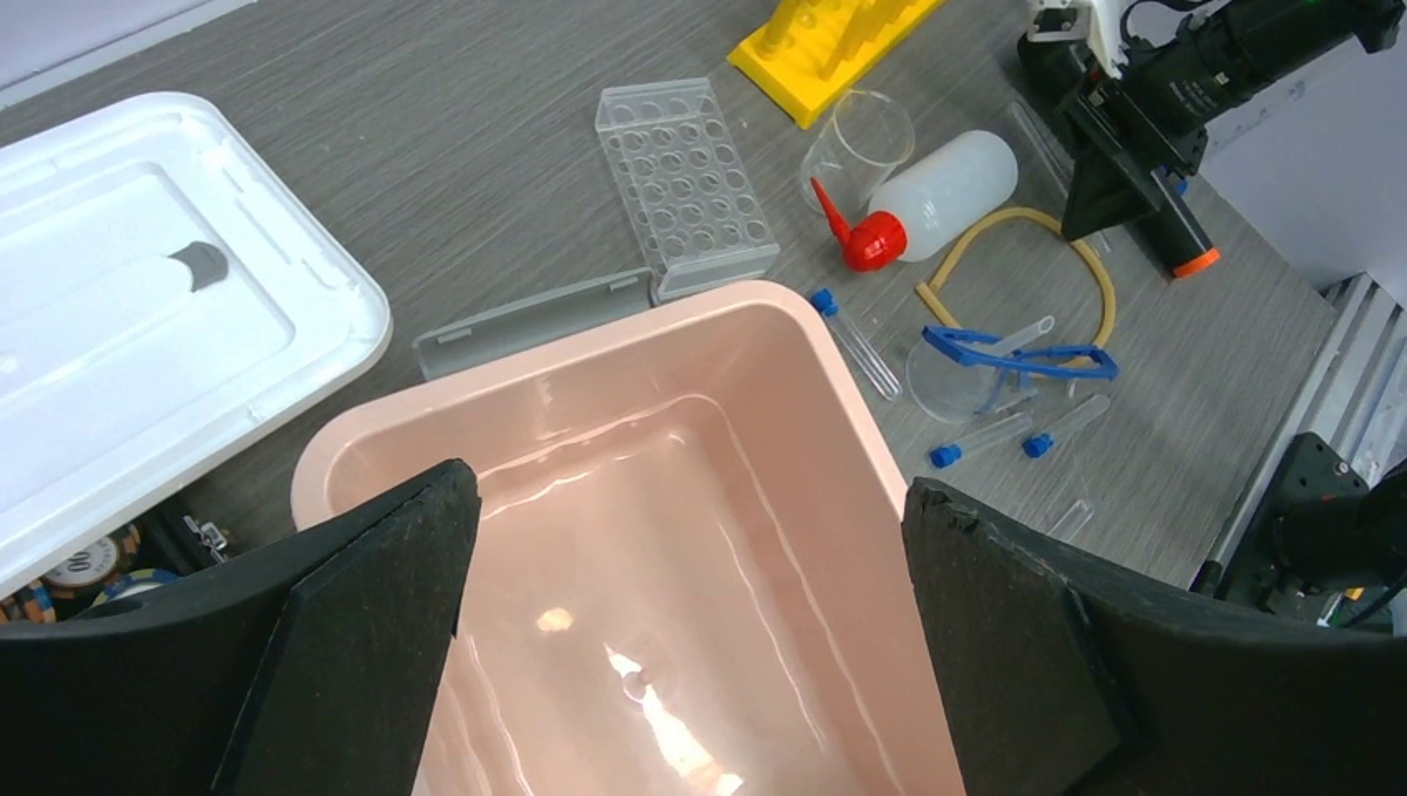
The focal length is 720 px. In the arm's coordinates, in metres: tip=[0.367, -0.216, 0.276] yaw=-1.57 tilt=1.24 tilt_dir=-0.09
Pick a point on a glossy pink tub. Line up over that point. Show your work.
Glossy pink tub: pixel (691, 659)
Going straight down, the gripper lands at: (574, 595)
Offset right in the image ≈ 0.064 m
Offset up in the image ≈ -0.032 m
Image right, in the arm's axes = (cos(yaw), sin(yaw)) = (cos(-1.57), sin(-1.57)) = (0.001, -1.000)
Image up, in the arm's axes = (-sin(yaw), cos(yaw)) = (1.000, 0.001)
Move = offset right × image right + offset up × image up = 0.064 × (0.001, -1.000) + (-0.032) × (1.000, 0.001) = (-0.032, -0.064) m
Goal = tip + move = (0.367, -0.216) + (-0.032, -0.064) = (0.335, -0.280) m
Length of the move = √((-0.032)² + (-0.064)²) = 0.072 m
Lined up already (within 0.02 m)? 0.072 ≥ 0.02, so no
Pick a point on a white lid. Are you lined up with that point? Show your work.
White lid: pixel (168, 352)
Going straight down, the gripper lands at: (574, 595)
Offset right in the image ≈ -0.203 m
Offset up in the image ≈ 0.105 m
Image right, in the arm's axes = (cos(yaw), sin(yaw)) = (cos(-1.57), sin(-1.57)) = (0.001, -1.000)
Image up, in the arm's axes = (-sin(yaw), cos(yaw)) = (1.000, 0.001)
Move = offset right × image right + offset up × image up = -0.203 × (0.001, -1.000) + 0.105 × (1.000, 0.001) = (0.105, 0.203) m
Goal = tip + move = (0.367, -0.216) + (0.105, 0.203) = (0.472, -0.013) m
Length of the move = √(0.105² + 0.203²) = 0.229 m
Lined up (within 0.02 m)? 0.229 ≥ 0.02, so no
